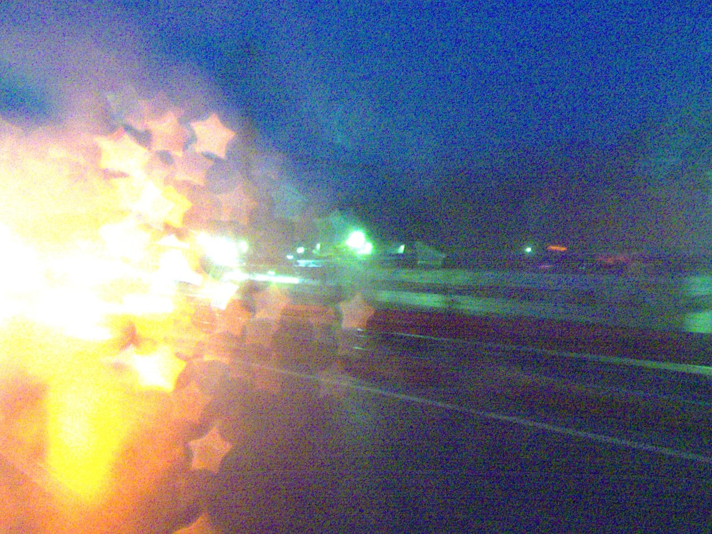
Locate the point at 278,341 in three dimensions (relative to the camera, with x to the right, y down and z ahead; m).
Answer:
(-3.61, 3.36, 25.23)

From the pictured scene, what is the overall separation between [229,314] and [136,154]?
7298 millimetres

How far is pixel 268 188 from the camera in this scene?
40315 millimetres

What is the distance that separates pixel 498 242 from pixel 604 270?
18.1 m

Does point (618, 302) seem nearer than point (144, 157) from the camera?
No

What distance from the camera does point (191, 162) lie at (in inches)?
125

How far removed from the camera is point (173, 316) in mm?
8109

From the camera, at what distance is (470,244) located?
31.5 m

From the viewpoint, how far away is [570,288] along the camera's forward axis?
1507 inches

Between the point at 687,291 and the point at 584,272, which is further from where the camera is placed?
the point at 584,272

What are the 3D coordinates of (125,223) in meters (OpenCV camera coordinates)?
(-25.95, -4.80, 61.38)

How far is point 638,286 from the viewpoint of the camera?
34.2m

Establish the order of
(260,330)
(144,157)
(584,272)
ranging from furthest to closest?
(584,272) → (260,330) → (144,157)

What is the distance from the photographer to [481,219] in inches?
1092

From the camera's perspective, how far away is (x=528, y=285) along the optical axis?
135 ft

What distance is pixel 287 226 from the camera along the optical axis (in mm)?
40055

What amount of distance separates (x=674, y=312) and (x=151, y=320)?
32352 millimetres

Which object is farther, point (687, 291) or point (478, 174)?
point (687, 291)

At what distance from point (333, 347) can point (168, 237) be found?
125ft

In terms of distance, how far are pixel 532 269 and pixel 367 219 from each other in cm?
1579

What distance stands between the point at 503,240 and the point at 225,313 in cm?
2115

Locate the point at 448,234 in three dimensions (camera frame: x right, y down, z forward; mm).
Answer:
(5164, -1748, 29933)

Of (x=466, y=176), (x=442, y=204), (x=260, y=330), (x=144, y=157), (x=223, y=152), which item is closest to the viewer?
(x=223, y=152)
